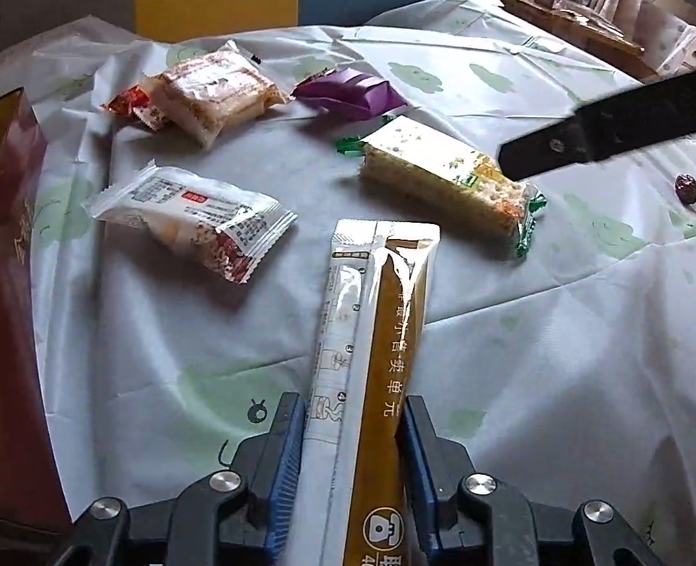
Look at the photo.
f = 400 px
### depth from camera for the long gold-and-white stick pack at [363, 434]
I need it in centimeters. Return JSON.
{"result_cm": 10.8}

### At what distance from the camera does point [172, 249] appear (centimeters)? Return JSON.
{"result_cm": 15.6}

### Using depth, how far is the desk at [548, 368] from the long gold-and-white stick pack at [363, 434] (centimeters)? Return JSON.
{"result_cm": 8.4}

